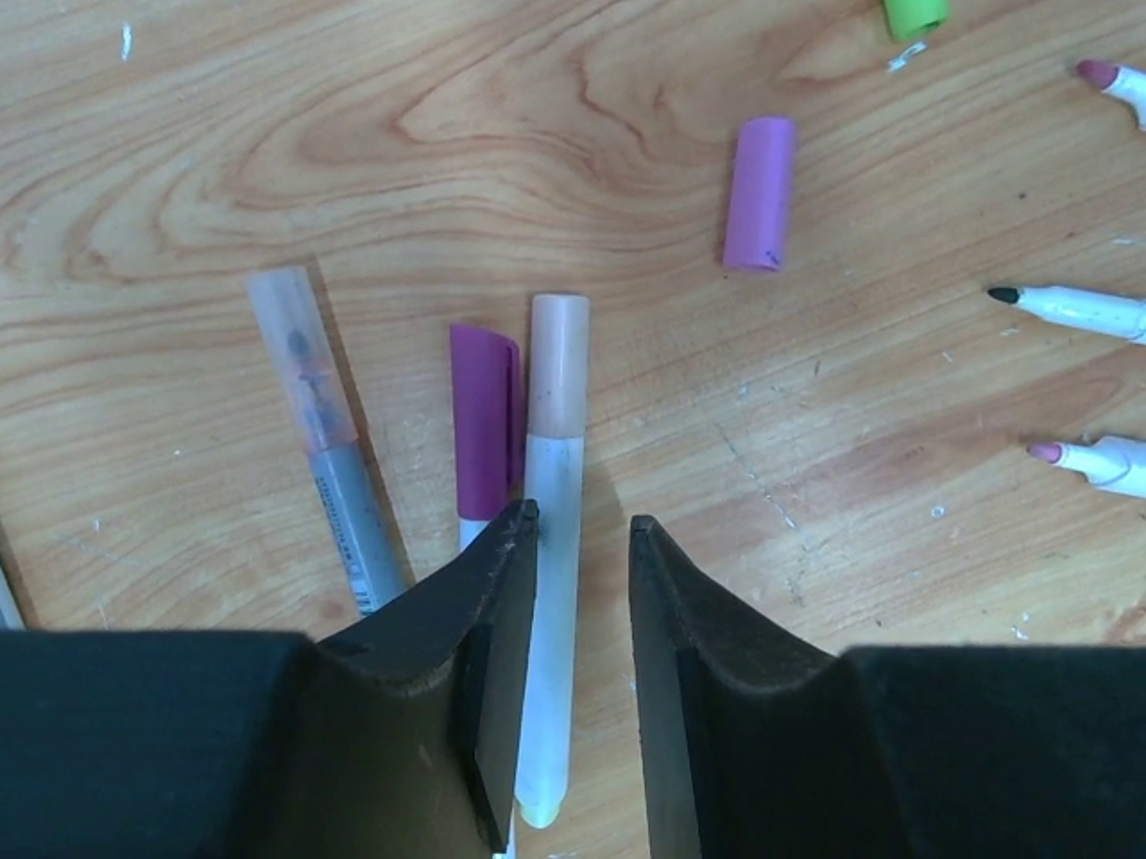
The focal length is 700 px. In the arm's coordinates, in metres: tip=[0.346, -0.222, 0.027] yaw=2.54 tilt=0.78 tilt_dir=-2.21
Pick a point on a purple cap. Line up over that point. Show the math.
Purple cap: pixel (765, 147)
Spot straight below the gripper: (580, 516)
Gap right in the picture ≈ 0.037 m
Gap up in the picture ≈ 0.079 m
Picture right, in the arm's axes = (cos(yaw), sin(yaw)) = (cos(2.54), sin(2.54)) = (-0.824, 0.566)
Picture up, in the arm's axes = (-sin(yaw), cos(yaw)) = (-0.566, -0.824)
Move = gap right * picture right + gap up * picture up = 0.037 * (-0.824, 0.566) + 0.079 * (-0.566, -0.824) = (-0.075, -0.044) m
New position = tip + move = (0.346, -0.222) + (-0.075, -0.044) = (0.271, -0.266) m
Distance to move = sqrt((-0.075)^2 + (-0.044)^2) = 0.087 m
Lined up before the move (within 0.02 m)? 0.087 >= 0.02, so no
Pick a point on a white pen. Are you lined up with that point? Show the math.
White pen: pixel (1077, 308)
Spot straight below the gripper: (580, 516)
Gap right in the picture ≈ 0.109 m
Gap up in the picture ≈ 0.048 m
Picture right, in the arm's axes = (cos(yaw), sin(yaw)) = (cos(2.54), sin(2.54)) = (-0.824, 0.566)
Picture up, in the arm's axes = (-sin(yaw), cos(yaw)) = (-0.566, -0.824)
Move = gap right * picture right + gap up * picture up = 0.109 * (-0.824, 0.566) + 0.048 * (-0.566, -0.824) = (-0.117, 0.022) m
New position = tip + move = (0.346, -0.222) + (-0.117, 0.022) = (0.229, -0.200) m
Distance to move = sqrt((-0.117)^2 + 0.022^2) = 0.119 m
Lined up (within 0.02 m)? 0.119 >= 0.02, so no
